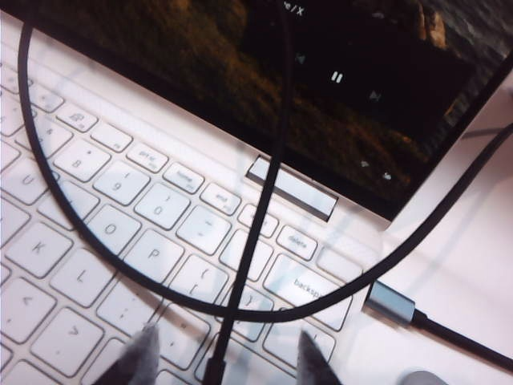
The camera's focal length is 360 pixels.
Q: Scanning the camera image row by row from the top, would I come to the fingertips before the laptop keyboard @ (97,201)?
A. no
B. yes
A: A
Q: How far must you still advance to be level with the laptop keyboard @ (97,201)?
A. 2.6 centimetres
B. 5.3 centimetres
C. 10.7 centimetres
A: B
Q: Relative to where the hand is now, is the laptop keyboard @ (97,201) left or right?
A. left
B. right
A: A
